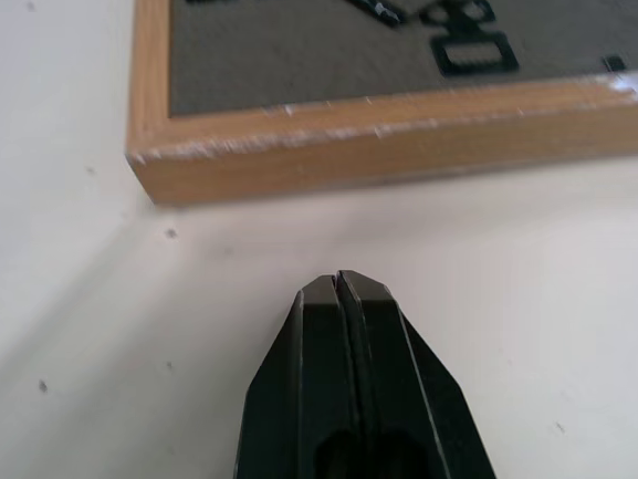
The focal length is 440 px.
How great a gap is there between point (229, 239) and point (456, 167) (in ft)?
0.204

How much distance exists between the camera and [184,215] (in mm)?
113

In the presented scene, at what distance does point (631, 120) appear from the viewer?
0.358ft

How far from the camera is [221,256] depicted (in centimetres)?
10.7

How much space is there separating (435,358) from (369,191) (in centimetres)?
5.9

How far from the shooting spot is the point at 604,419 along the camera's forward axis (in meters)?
0.095

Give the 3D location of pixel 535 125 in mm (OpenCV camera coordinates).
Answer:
(52, -27, 106)

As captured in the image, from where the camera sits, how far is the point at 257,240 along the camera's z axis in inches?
4.25

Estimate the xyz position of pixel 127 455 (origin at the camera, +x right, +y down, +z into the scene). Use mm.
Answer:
(-40, 45, 89)

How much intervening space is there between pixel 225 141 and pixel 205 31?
3.8cm

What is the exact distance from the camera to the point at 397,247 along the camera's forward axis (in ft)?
0.366

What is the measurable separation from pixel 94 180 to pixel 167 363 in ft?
0.186

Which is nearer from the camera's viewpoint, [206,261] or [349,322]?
[349,322]

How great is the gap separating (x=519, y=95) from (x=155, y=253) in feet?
0.321

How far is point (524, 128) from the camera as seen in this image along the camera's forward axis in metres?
0.107

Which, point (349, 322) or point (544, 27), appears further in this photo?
point (544, 27)

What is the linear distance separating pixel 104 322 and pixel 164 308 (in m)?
0.014

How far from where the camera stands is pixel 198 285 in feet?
0.351

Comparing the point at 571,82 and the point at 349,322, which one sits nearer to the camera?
the point at 349,322

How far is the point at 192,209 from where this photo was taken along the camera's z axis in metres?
0.113

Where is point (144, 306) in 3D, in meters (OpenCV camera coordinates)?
(-0.043, 0.016, 0.105)
